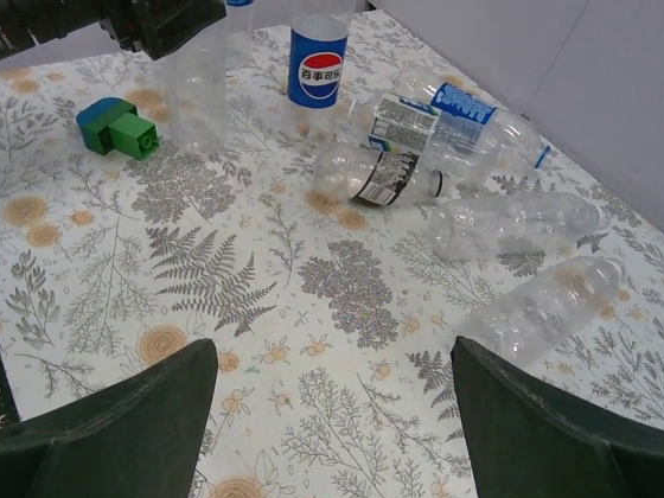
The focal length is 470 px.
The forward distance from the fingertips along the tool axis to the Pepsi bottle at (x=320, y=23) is 40.3 cm.
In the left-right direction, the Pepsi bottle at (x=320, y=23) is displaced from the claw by 1.8 cm left.
